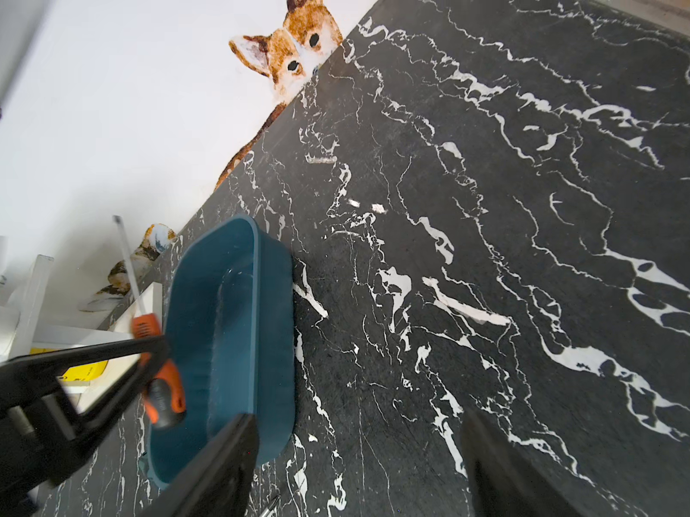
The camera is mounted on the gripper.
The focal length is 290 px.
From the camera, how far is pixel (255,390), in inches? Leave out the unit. 9.7
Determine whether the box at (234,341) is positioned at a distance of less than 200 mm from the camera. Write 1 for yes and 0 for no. 0
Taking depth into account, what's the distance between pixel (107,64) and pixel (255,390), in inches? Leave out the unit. 17.8
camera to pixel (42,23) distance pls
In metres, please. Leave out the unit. 0.363
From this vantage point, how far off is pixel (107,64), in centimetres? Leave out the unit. 40.7
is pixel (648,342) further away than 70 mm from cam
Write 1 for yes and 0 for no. 1
